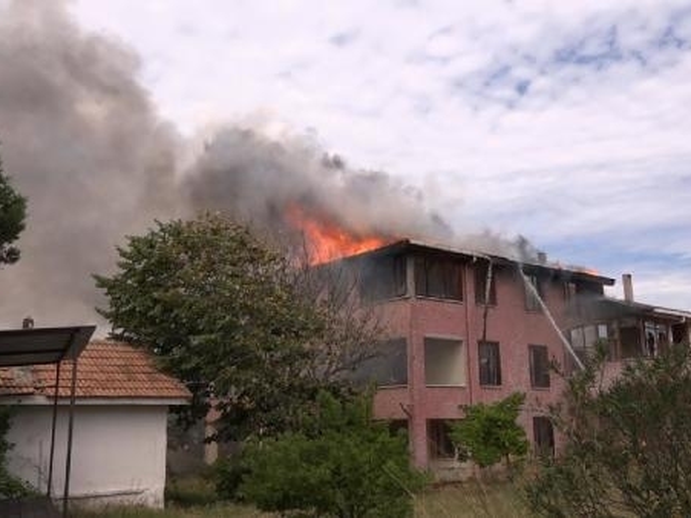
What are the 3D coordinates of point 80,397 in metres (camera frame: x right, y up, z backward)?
(-5.77, -3.02, -16.97)

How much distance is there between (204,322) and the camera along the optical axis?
20191mm

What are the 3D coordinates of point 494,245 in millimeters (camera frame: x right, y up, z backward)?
(6107, 536, -32025)

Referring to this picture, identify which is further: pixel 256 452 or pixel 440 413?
pixel 440 413

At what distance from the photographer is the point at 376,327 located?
78.4ft

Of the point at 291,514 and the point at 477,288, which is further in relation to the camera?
the point at 477,288

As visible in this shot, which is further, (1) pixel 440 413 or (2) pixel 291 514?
(1) pixel 440 413

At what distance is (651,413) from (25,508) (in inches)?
431

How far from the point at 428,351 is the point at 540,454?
875 inches

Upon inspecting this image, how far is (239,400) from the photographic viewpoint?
20.5 m

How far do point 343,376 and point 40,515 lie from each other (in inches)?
485

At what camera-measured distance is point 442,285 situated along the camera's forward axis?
26872 millimetres

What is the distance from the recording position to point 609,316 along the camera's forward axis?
33176 mm

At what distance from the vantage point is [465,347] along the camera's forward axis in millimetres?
26855

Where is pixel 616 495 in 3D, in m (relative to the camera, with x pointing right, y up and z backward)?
(1.87, -1.63, -5.37)

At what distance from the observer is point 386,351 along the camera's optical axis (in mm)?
25374

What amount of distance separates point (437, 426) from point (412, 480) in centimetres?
1724

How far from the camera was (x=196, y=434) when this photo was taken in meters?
31.2

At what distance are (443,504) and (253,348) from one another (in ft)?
30.9

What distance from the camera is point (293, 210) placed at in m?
28.0

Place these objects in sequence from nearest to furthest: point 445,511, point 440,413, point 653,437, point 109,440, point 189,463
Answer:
point 653,437 < point 445,511 < point 109,440 < point 440,413 < point 189,463

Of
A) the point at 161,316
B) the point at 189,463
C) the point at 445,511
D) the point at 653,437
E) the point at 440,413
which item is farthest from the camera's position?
the point at 189,463

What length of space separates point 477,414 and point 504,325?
270 inches
